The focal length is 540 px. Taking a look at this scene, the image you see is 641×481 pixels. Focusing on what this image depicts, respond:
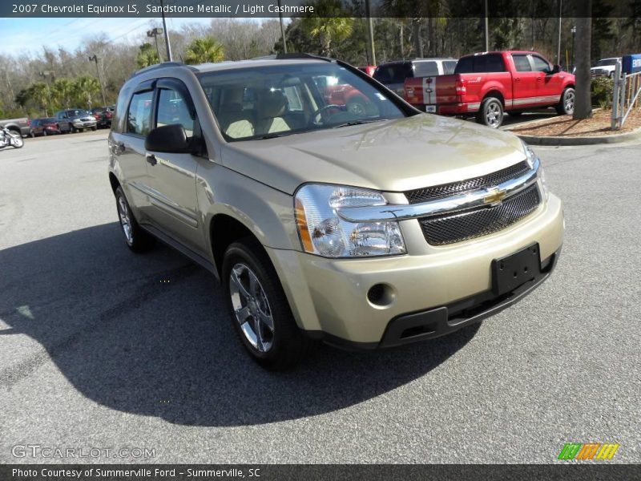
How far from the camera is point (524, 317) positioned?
3656 millimetres

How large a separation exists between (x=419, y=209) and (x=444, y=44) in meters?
73.1

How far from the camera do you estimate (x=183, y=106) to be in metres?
3.99

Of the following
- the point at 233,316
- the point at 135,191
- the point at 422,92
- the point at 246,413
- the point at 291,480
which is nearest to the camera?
the point at 291,480

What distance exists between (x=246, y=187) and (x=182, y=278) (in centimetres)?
229

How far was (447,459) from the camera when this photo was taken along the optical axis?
2.42 meters

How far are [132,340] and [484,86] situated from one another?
1115 cm

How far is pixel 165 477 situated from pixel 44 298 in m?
3.05

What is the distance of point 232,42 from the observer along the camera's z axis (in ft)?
249

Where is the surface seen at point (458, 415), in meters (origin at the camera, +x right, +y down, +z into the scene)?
(0.69, 0.88, 2.72)

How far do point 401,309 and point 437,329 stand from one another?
245 mm

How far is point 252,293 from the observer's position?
10.8ft

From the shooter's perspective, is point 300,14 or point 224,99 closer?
point 224,99

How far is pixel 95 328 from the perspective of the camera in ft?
13.7

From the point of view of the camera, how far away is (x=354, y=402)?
295cm

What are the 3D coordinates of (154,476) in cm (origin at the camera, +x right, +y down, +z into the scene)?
(-77, 110, 252)

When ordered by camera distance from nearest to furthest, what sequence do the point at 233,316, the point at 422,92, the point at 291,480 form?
the point at 291,480, the point at 233,316, the point at 422,92

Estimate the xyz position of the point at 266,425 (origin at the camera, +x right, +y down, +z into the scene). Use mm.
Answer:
(-281, 959, 2814)

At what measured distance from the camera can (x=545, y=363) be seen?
3.09 m

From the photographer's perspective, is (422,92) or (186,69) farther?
(422,92)

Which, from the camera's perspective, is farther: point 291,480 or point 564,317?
point 564,317

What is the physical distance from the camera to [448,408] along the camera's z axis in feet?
9.15

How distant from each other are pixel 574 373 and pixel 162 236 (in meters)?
3.43
